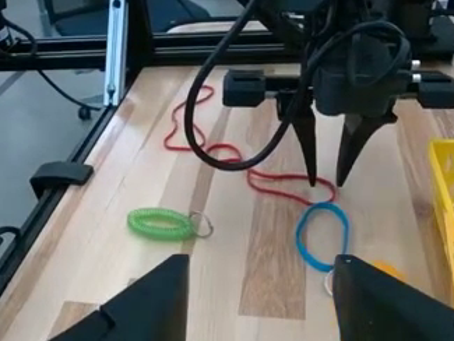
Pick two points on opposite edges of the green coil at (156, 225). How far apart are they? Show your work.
Physical size ≈ 5.7 cm
Edge pixels: (127, 225), (193, 225)
Size in the image = 193 - 127 = 66 px
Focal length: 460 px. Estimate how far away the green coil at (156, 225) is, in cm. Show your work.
Distance = focal length × physical size / size in the image = 460 × 5.7 / 66 = 39.7 cm
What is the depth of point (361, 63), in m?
0.290
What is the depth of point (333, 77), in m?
0.294
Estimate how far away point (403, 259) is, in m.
0.340
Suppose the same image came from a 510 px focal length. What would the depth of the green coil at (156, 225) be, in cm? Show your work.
Distance = focal length × physical size / size in the image = 510 × 5.7 / 66 = 44.0 cm
